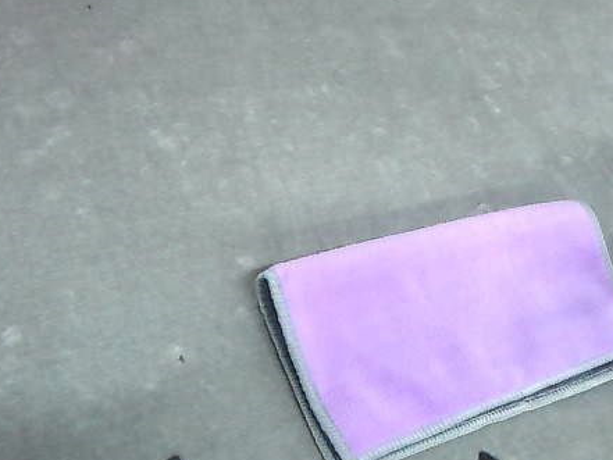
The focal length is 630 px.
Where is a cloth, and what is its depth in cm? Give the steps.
Pixel: (426, 335)
Edge pixels: (417, 230), (489, 423)
Size in pixels = √((489 − 417)² + (423 − 230)²) = 206 px
Actual size ≈ 12.3 cm
Distance from the camera = focal length × actual size / size in pixels = 630 × 12.3 / 206 = 37.6 cm
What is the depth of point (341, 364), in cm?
34.0
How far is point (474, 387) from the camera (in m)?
0.37
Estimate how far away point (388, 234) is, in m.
0.40
